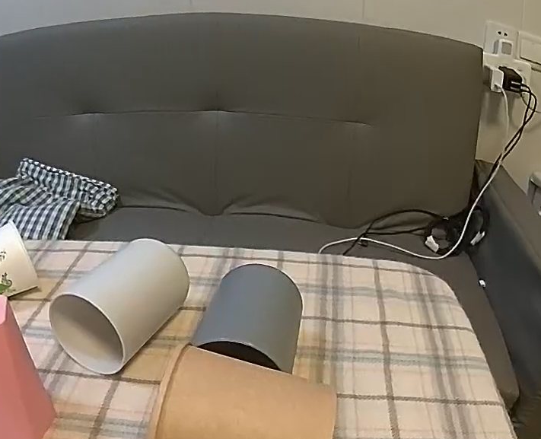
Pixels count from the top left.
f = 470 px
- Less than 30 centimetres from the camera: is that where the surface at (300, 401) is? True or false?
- true
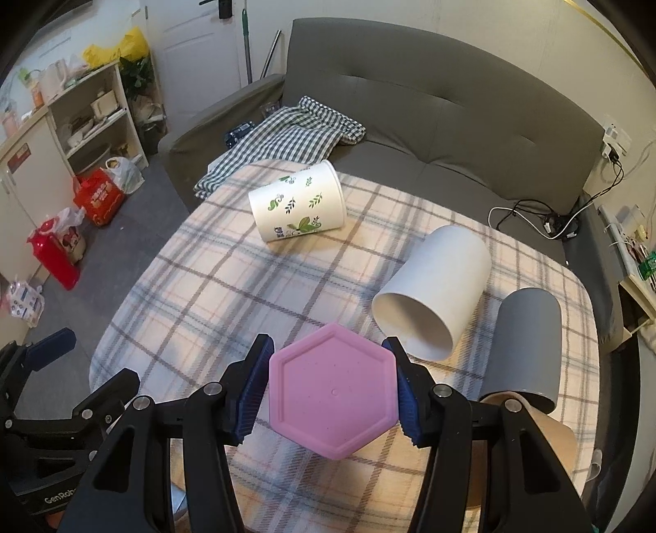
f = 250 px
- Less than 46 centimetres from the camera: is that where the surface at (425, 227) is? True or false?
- true
